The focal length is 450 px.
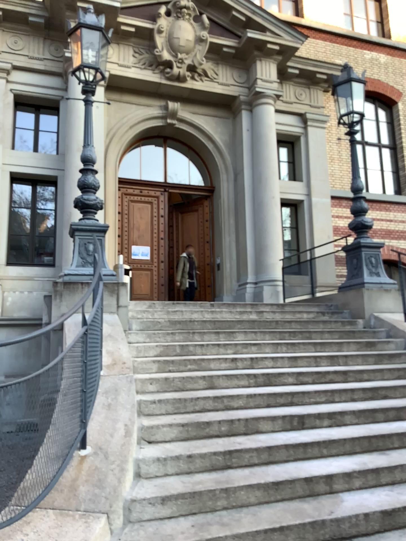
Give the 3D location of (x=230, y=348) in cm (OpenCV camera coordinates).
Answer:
(31, 93, 493)

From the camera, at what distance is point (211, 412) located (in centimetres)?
365

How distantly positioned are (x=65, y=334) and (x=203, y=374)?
6.33 feet

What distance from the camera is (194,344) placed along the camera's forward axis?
195 inches

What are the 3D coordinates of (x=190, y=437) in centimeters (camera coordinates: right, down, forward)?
(-9, 129, 333)

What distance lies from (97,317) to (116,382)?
2.30ft

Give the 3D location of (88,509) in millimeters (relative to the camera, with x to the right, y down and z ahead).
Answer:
(-599, 1294, 2363)

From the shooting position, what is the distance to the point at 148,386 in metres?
3.90

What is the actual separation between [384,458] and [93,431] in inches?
82.0

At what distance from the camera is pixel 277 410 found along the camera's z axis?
3809 millimetres

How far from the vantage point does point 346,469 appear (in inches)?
123

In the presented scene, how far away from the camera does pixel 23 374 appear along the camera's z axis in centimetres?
231

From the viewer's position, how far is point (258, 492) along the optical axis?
2.87 metres

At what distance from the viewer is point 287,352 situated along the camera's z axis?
4.97m

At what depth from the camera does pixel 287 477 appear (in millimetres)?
2977

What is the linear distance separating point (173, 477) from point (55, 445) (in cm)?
84
